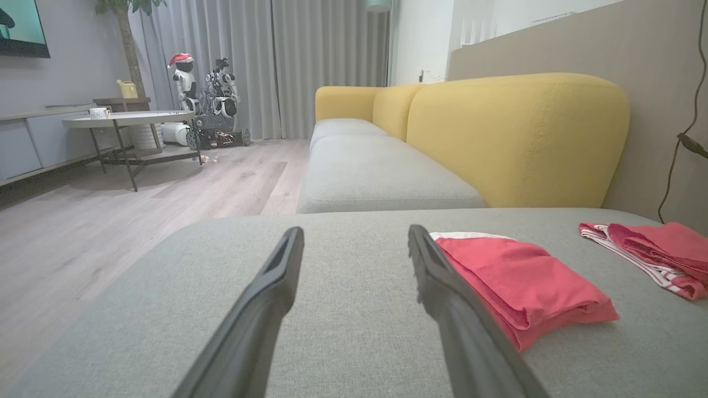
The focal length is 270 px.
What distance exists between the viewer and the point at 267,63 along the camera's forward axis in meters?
3.415

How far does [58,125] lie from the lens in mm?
1715

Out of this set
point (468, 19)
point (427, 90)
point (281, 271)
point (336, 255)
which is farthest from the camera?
point (468, 19)

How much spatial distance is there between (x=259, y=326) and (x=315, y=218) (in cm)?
48.5

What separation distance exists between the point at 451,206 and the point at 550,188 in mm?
268

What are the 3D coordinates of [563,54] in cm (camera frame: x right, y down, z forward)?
(75.1, -56.2, 93.3)

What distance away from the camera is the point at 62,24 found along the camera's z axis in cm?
204.5

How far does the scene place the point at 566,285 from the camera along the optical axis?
11.28 inches

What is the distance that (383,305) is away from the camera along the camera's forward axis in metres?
0.317

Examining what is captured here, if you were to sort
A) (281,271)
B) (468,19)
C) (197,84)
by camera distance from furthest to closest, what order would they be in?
1. (197,84)
2. (468,19)
3. (281,271)

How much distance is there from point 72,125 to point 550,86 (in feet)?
8.043

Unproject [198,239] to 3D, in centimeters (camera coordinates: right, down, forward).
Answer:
(-27.6, 5.0, 47.6)

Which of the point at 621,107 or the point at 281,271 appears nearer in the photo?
the point at 281,271

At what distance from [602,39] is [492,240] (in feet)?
3.054

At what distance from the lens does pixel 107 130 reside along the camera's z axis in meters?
2.158

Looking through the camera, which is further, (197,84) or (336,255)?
(197,84)

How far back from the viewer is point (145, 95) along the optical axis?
2781 mm

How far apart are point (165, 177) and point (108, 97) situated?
4.720 ft

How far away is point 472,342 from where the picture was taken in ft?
0.203

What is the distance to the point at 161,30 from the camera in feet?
10.301

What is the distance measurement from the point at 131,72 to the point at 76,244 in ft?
8.108

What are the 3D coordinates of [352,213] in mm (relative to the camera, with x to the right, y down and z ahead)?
(-4, 5, 570)

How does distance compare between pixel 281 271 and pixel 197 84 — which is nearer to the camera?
pixel 281 271
